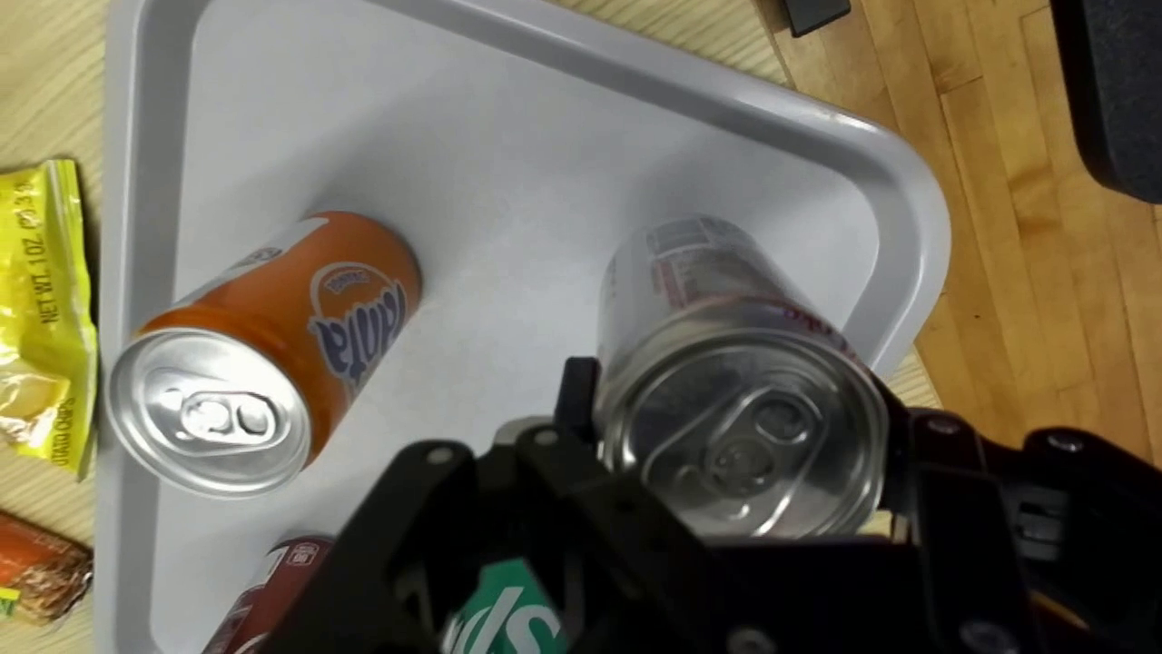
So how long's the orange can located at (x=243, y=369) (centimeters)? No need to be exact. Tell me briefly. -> Estimated 11 centimetres.
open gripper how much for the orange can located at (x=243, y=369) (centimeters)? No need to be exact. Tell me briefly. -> Probably around 5 centimetres.
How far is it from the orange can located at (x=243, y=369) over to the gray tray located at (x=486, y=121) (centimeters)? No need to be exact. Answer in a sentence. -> That's roughly 12 centimetres.
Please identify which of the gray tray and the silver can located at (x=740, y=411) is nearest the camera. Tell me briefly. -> The silver can, it seems.
